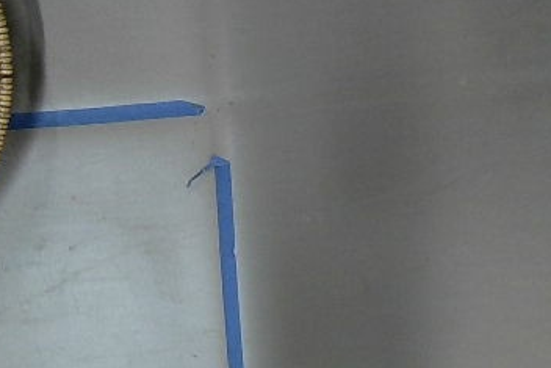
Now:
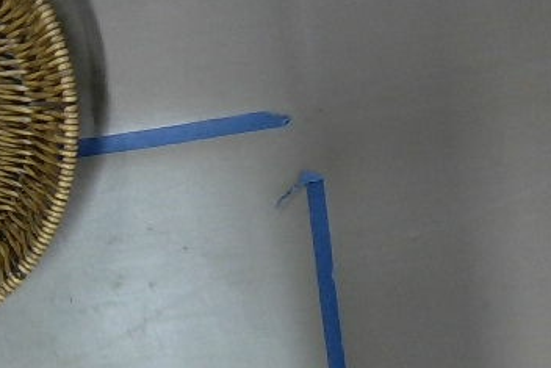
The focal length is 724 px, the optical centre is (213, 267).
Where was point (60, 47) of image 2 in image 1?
[1, 25]
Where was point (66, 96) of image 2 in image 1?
[3, 69]
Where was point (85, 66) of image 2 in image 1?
[26, 48]
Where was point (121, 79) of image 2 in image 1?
[56, 61]
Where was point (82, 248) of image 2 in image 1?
[11, 210]
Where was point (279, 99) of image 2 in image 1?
[194, 91]
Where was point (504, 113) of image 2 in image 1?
[386, 119]
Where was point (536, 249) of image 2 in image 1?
[409, 240]
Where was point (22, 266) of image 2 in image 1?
out of view
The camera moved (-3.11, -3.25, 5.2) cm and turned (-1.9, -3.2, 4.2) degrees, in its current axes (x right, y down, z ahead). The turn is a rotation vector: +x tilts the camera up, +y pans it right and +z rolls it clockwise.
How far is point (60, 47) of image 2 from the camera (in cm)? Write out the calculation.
In image 1: (1, 25)
Lens distortion: small
Without the rotation = (1, 25) rotated by (1.9, 3.2, -4.2) degrees = (24, 17)
Disparity in x = 24 - 60 = -36 px
Pixels from centre = 24 - 213 = -189 px
Depth = (focal length * move right - pixels from centre * move ahead) / disparity = (724 * (-3.11) - (-189) * 5.2) / (-36) = (-2251.64 - (-982.8)) / (-36) = -1268.84 / (-36) = 35.2 cm
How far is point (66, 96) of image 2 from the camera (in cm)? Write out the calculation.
In image 1: (3, 69)
Lens distortion: small
Without the rotation = (3, 69) rotated by (1.9, 3.2, -4.2) degrees = (30, 61)
Disparity in x = 30 - 66 = -36 px
Pixels from centre = 30 - 213 = -183 px
Depth = (focal length * move right - pixels from centre * move ahead) / disparity = (724 * (-3.11) - (-183) * 5.2) / (-36) = (-2251.64 - (-951.6)) / (-36) = -1300.04 / (-36) = 36.1 cm
